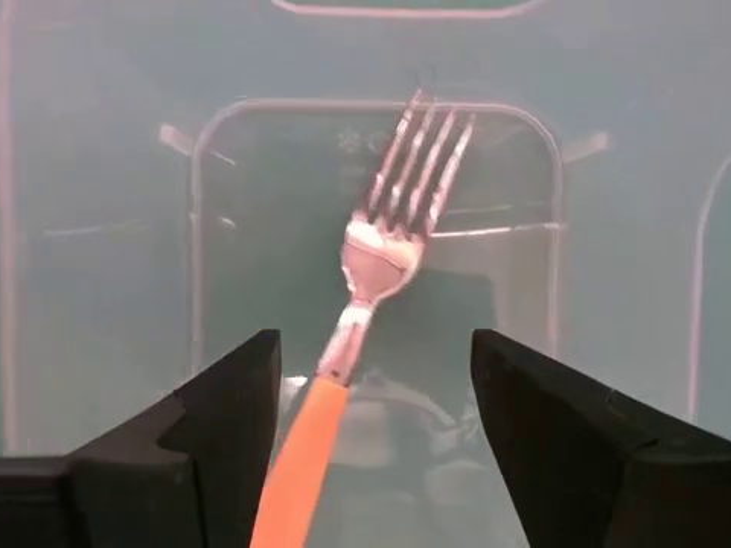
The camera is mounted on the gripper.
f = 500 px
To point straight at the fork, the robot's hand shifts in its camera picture up.
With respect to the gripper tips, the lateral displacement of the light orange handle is 2.4cm to the left.
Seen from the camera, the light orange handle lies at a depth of 13.5cm.
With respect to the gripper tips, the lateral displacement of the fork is 0.7cm to the right.
